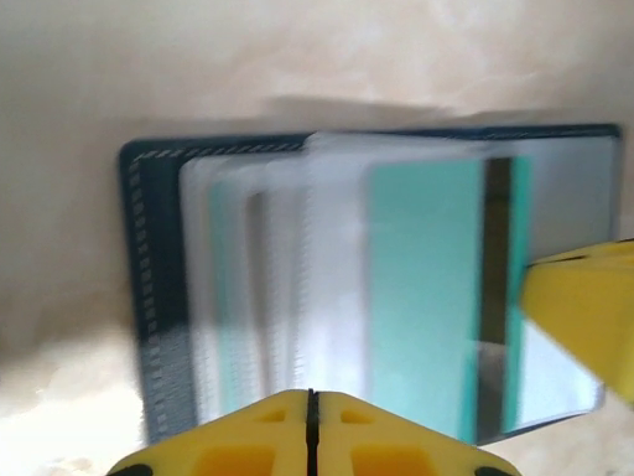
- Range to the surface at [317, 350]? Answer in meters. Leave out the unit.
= 0.123
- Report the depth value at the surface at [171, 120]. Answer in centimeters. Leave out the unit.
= 10.7
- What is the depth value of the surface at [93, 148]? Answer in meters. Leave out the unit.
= 0.101
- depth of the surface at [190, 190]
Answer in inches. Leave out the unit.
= 4.2
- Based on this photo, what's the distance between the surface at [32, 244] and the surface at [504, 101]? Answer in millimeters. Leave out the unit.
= 133
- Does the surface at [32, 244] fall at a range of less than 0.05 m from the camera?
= no
